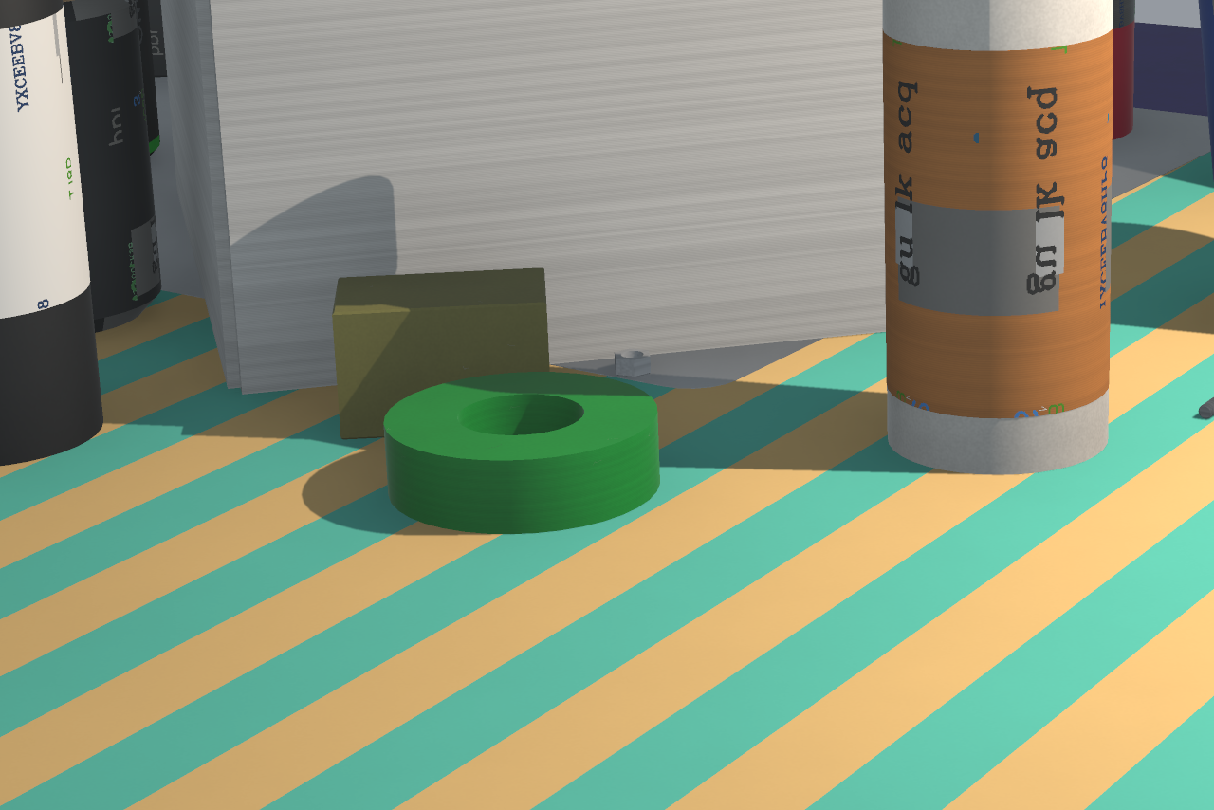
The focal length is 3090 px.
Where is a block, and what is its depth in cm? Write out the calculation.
Position in the image: (432, 336)
Edge pixels: (335, 358), (548, 348)
Size in pixels = sqrt((548 - 335)^2 + (358 - 348)^2) = 213 px
True size ≈ 5.6 cm
Distance = focal length * true size / size in pixels = 3090 * 5.6 / 213 = 81.2 cm
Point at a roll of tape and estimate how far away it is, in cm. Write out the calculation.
Position in the image: (522, 452)
Edge pixels: (386, 461), (658, 445)
Size in pixels = sqrt((658 - 386)^2 + (461 - 445)^2) = 272 px
True size ≈ 6.7 cm
Distance = focal length * true size / size in pixels = 3090 * 6.7 / 272 = 76.1 cm
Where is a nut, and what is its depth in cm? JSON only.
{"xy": [633, 362], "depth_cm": 86.1}
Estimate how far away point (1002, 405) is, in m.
0.770
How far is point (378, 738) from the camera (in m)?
0.641
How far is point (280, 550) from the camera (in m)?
0.746
